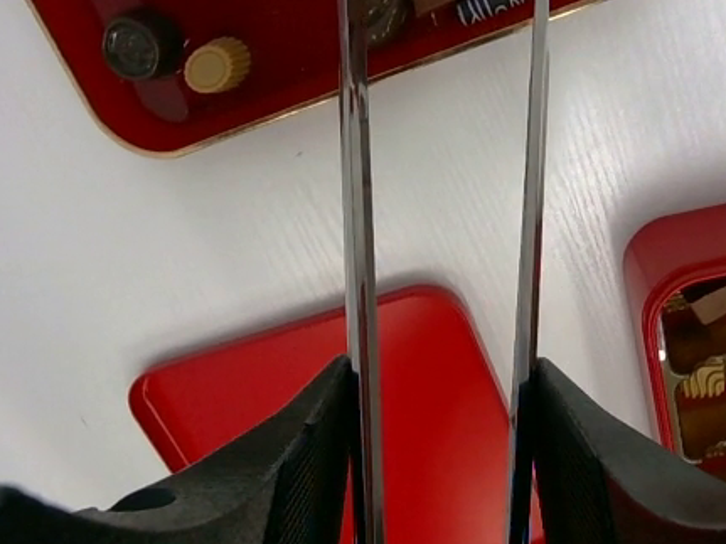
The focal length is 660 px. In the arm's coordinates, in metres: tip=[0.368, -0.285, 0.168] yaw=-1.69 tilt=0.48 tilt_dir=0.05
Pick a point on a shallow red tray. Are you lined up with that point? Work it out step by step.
Shallow red tray: at (169, 0)
Where the gripper would land: (473, 198)
Offset right in the picture ~ -0.122 m
Offset up in the picture ~ 0.078 m
Picture right, in the arm's axes = (cos(yaw), sin(yaw)) = (cos(-1.69), sin(-1.69)) = (-0.119, -0.993)
Picture up, in the arm's axes = (-sin(yaw), cos(yaw)) = (0.993, -0.119)
Move = offset right * picture right + offset up * picture up = -0.122 * (-0.119, -0.993) + 0.078 * (0.993, -0.119) = (0.092, 0.112) m
Goal = tip + move = (0.368, -0.285) + (0.092, 0.112) = (0.460, -0.173) m
Length of the move = sqrt(0.092**2 + 0.112**2) = 0.145 m
Lined up (within 0.02 m)? 0.145 >= 0.02, so no
